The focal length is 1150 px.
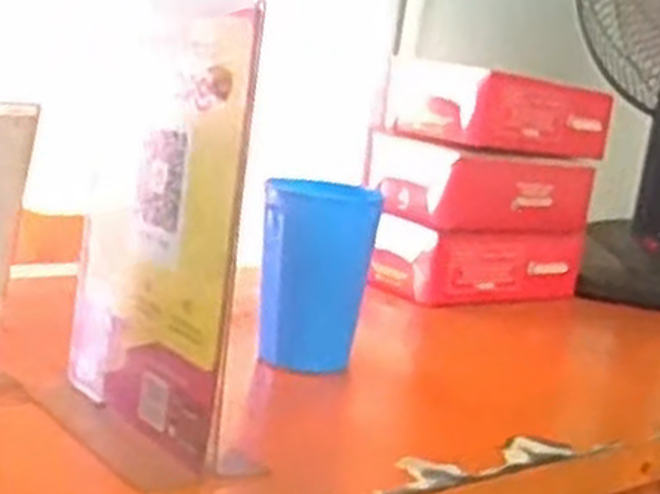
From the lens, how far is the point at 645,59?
1075 mm

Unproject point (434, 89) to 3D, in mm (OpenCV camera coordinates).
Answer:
(84, -127, 920)

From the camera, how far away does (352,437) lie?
933 millimetres

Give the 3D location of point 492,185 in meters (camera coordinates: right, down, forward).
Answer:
(0.129, -0.049, 0.908)

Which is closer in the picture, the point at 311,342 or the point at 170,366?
the point at 170,366

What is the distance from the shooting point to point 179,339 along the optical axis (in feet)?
1.747

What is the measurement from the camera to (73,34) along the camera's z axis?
8.469 feet

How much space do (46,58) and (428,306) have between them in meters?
1.893

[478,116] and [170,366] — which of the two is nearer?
[170,366]

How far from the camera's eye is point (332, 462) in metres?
0.721

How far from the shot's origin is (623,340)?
1149 mm

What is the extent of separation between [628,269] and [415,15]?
1.086ft

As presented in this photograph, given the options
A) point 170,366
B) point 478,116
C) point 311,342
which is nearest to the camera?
point 170,366

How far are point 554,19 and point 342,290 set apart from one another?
556 millimetres

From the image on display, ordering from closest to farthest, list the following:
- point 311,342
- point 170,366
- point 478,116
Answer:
point 170,366 → point 311,342 → point 478,116

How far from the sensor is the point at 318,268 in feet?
2.277

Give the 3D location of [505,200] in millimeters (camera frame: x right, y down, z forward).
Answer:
(142, -38, 922)

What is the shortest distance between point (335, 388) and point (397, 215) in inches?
9.85

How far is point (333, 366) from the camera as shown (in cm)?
70.4

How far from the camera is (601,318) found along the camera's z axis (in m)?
1.153

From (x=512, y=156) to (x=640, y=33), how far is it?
219 mm

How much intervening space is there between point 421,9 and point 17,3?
1.721 meters
